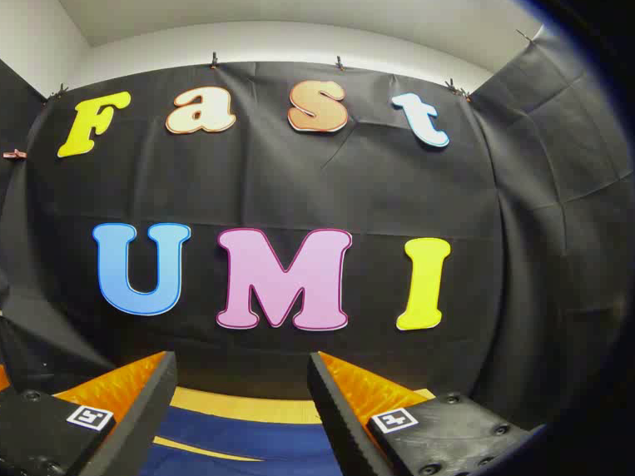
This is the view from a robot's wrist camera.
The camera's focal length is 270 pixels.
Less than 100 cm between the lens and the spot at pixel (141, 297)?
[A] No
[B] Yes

B

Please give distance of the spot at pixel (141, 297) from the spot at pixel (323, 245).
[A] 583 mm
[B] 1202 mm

A

